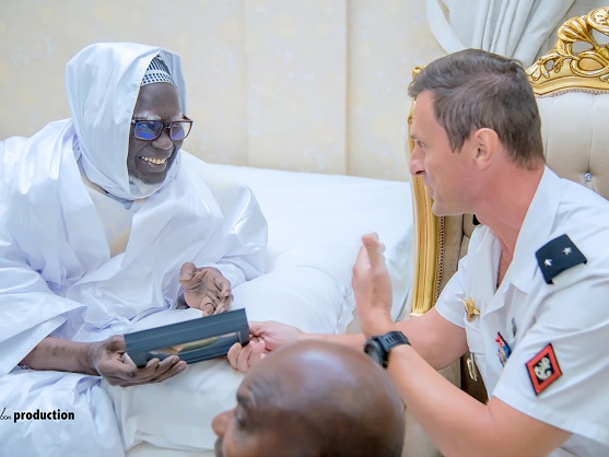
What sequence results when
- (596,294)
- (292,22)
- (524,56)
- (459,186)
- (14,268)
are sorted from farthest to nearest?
(292,22)
(524,56)
(14,268)
(459,186)
(596,294)

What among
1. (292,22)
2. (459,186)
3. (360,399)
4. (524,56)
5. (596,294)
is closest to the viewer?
(360,399)

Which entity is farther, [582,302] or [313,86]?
[313,86]

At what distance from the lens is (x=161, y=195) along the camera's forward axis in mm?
2017

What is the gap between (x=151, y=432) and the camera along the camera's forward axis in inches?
59.8

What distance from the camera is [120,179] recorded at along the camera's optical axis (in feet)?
6.15

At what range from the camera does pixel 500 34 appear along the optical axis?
2787 mm

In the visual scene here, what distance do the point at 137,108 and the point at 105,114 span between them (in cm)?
9

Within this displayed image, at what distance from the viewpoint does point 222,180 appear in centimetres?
238

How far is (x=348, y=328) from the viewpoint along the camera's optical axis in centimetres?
224

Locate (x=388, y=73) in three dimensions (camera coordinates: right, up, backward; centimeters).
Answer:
(45, 83, -339)

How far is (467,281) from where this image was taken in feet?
5.15

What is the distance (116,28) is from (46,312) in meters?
2.63

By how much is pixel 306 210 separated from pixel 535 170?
5.19 feet

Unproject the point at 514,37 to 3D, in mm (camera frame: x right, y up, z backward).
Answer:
(918, 835, -2765)

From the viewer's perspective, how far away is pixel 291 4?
3335 millimetres

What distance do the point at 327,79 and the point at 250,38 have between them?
48 centimetres

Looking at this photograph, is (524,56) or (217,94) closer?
(524,56)

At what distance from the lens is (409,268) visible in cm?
259

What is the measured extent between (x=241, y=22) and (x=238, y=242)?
1.86 metres

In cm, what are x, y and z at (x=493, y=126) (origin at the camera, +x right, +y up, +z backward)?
(38, 21, -128)

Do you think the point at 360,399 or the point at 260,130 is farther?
the point at 260,130

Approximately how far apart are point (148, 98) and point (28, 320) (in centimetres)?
72
